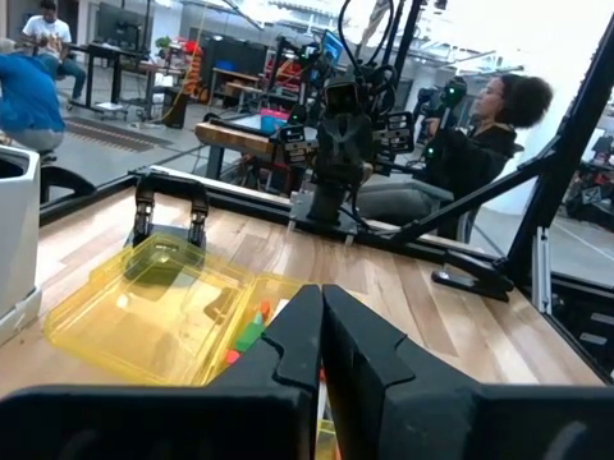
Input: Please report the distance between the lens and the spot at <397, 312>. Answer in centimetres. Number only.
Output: 55.1
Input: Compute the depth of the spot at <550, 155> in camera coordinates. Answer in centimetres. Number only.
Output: 69.9
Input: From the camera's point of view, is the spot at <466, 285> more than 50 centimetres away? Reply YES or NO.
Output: YES
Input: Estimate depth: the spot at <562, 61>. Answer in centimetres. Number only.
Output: 420.3
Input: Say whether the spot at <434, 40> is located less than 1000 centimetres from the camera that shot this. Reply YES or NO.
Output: YES
